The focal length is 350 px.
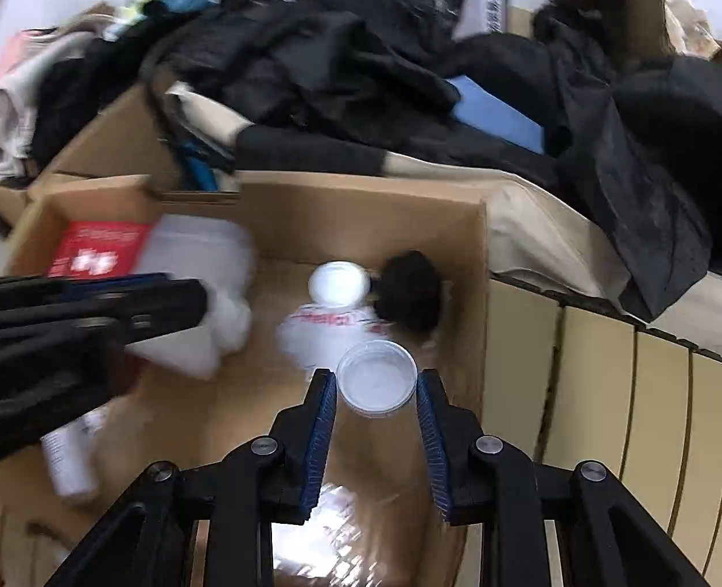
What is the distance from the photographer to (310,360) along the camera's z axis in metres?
0.183

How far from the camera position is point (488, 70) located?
0.337 m

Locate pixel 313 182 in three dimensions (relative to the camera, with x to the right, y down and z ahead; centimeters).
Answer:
(-2.2, -5.0, 15.5)

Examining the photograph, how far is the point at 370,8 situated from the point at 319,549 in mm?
525

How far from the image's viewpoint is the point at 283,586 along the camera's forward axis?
0.128m

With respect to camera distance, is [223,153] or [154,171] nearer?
[223,153]

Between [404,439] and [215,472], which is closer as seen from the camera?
[215,472]

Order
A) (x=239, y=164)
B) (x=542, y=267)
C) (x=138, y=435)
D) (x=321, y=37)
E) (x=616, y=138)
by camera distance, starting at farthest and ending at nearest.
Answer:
(x=239, y=164), (x=321, y=37), (x=542, y=267), (x=138, y=435), (x=616, y=138)

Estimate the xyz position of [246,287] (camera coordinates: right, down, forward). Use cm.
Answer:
(-6.4, -0.3, 19.0)

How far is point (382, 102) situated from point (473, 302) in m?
0.227

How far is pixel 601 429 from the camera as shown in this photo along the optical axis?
153mm

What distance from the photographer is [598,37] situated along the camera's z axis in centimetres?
27.0

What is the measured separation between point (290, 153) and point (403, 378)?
20.0 centimetres

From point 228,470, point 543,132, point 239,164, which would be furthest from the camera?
point 543,132

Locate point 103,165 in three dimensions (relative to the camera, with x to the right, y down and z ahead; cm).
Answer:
(-37.2, -17.9, 38.2)

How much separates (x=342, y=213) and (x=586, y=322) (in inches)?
6.11

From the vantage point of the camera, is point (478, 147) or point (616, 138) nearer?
point (616, 138)

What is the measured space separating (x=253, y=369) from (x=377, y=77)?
0.251 meters

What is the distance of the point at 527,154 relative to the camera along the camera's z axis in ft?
1.056

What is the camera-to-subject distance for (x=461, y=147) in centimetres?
31.0

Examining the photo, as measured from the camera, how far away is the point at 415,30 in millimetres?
383

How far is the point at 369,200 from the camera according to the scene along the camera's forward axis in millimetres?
154

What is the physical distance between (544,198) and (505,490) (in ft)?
0.627
